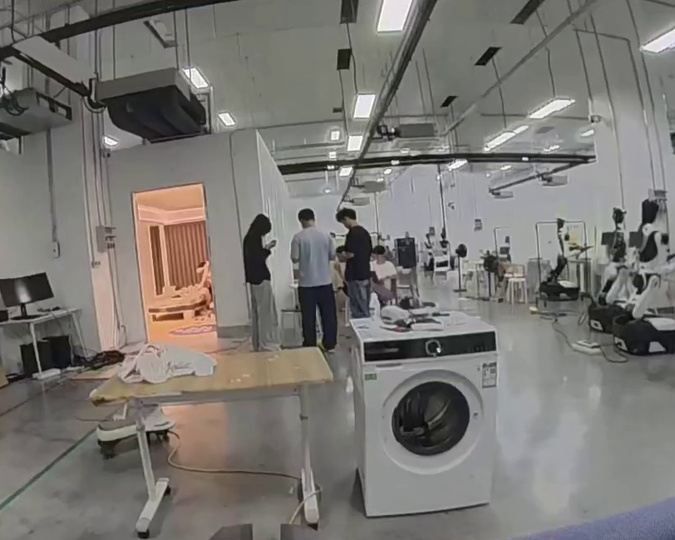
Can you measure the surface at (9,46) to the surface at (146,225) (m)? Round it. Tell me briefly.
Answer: I'd say 3.7 metres.
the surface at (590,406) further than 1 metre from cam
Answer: yes
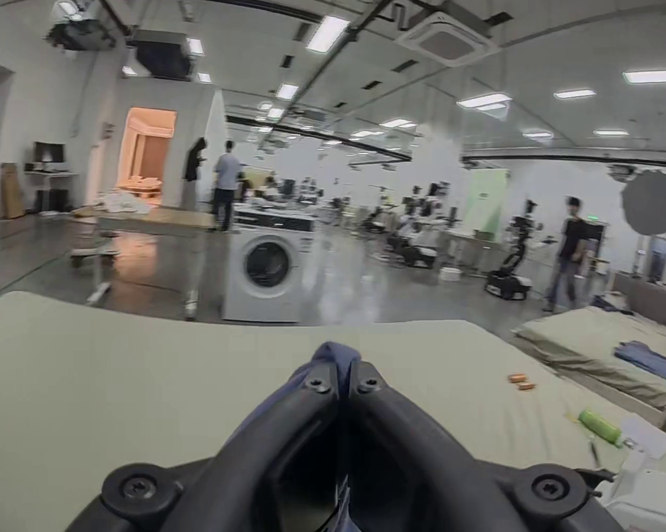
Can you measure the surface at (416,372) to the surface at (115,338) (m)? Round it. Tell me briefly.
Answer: I'd say 0.9 metres.
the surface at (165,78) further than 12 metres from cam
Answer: no
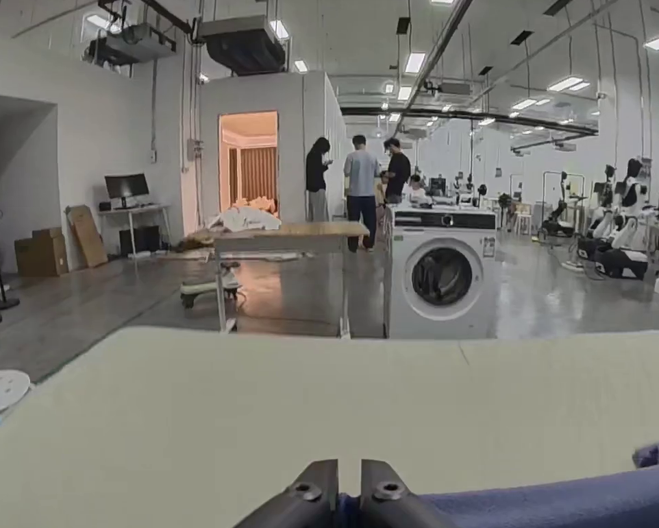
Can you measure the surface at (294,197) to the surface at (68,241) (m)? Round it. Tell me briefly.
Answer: I'd say 3.9 metres.
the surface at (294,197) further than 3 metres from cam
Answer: yes
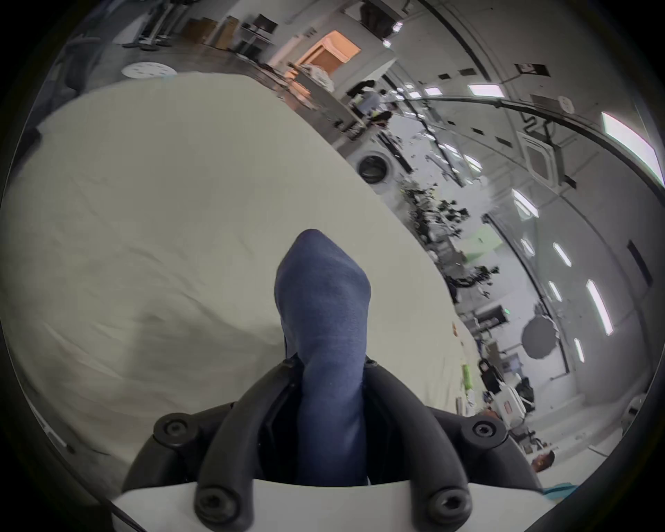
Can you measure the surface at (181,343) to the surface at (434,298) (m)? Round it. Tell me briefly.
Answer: I'd say 1.1 metres.
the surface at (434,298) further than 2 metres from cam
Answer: no
